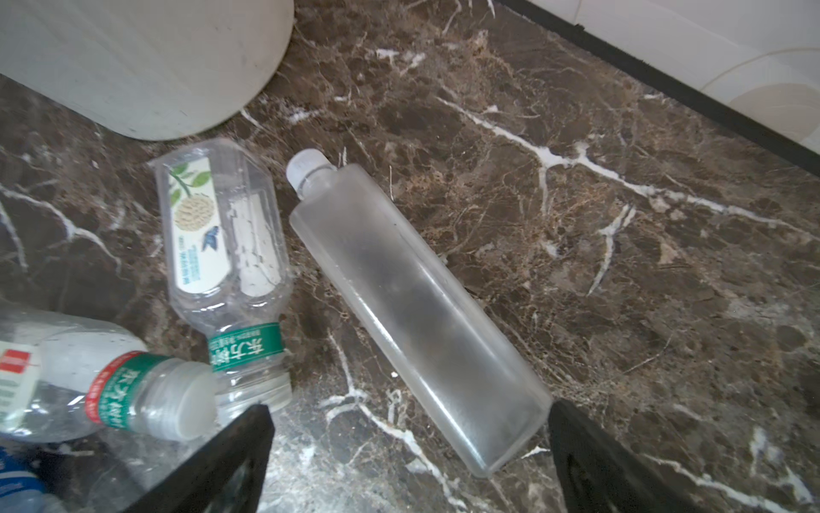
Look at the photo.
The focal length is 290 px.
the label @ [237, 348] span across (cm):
2
